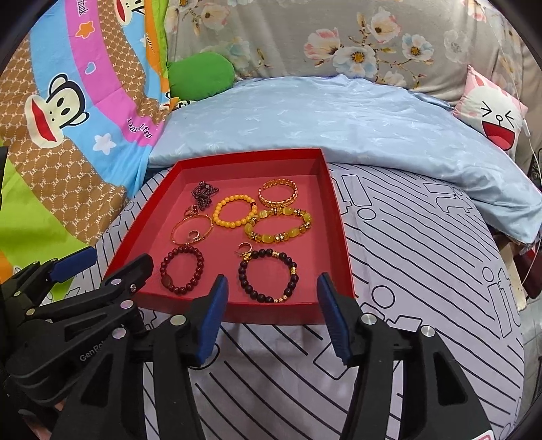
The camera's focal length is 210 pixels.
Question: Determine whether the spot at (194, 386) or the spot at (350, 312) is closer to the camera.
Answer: the spot at (350, 312)

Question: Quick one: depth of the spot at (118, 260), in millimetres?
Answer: approx. 189 millimeters

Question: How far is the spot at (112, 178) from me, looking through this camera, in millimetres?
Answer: approx. 356 millimeters

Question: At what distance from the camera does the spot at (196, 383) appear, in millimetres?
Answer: approx. 138 millimeters

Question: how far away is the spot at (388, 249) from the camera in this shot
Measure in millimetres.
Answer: approx. 214 millimeters

